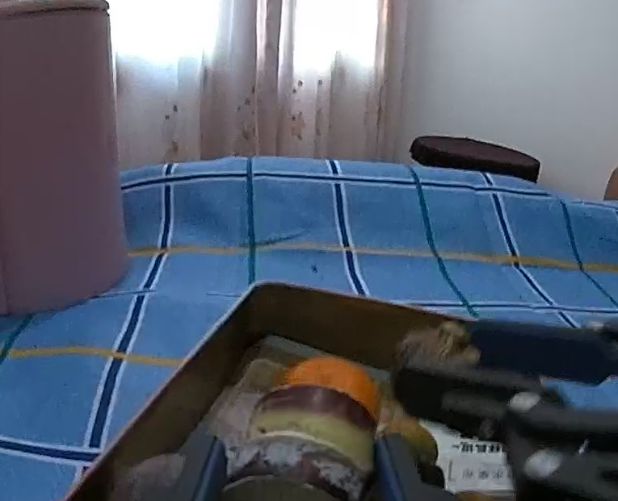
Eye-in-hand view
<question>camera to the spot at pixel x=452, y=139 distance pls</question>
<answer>Approximately 2.34 metres</answer>
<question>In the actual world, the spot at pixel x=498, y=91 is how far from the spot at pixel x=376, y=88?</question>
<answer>Approximately 0.68 metres</answer>
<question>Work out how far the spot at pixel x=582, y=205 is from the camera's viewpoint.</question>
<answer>Approximately 0.46 metres</answer>
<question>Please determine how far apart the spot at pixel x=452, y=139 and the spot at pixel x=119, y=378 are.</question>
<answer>Approximately 2.34 metres</answer>
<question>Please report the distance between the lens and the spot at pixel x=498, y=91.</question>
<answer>Approximately 2.37 metres</answer>
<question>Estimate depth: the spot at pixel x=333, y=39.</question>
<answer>Approximately 1.89 metres</answer>
